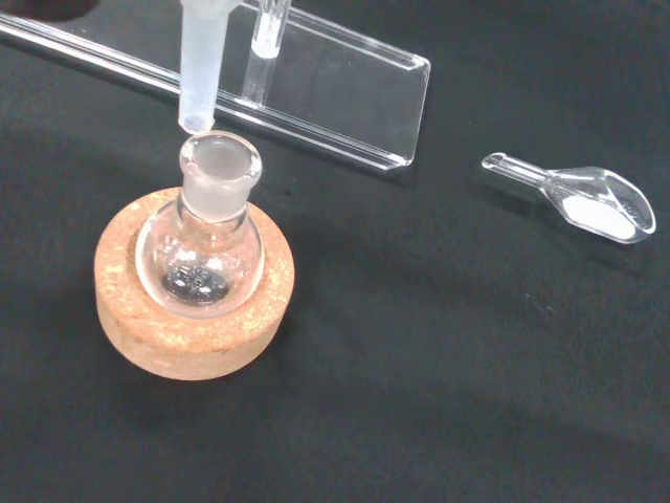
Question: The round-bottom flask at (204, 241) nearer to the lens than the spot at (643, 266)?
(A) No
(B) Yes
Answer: (B)

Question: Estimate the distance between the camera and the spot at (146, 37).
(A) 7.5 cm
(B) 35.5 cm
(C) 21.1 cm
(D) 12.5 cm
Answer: (B)

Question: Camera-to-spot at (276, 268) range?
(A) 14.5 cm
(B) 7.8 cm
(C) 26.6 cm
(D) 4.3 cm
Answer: (C)

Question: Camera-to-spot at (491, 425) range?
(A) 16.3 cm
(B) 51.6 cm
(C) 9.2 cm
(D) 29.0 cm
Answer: (D)

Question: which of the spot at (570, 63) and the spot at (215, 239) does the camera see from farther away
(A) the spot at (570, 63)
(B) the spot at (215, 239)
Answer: (A)

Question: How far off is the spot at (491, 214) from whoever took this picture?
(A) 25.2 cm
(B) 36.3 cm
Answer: (B)

